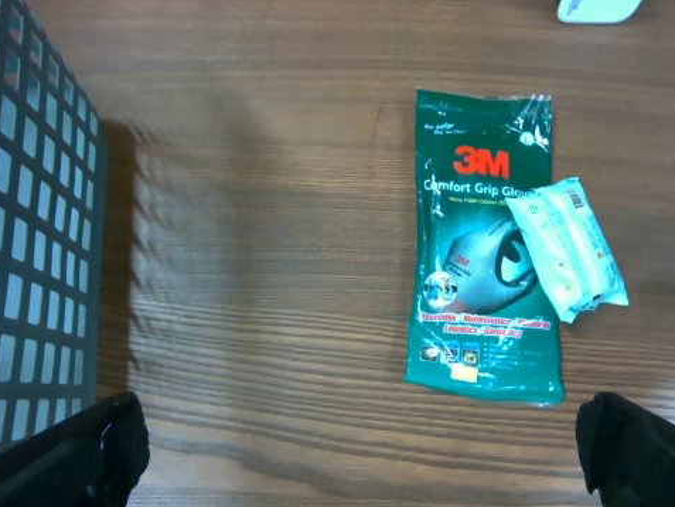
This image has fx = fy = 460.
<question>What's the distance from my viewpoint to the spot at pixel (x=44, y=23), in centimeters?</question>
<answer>53.5 cm</answer>
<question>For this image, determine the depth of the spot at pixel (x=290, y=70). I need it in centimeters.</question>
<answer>50.2 cm</answer>
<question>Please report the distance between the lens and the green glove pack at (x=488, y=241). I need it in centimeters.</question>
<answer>41.2 cm</answer>
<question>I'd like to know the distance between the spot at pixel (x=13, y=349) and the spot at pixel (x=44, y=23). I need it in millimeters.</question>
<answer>423 mm</answer>
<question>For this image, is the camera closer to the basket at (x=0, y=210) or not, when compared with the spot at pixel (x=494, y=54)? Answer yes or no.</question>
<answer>yes</answer>
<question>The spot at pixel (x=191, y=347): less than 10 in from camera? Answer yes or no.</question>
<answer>no</answer>
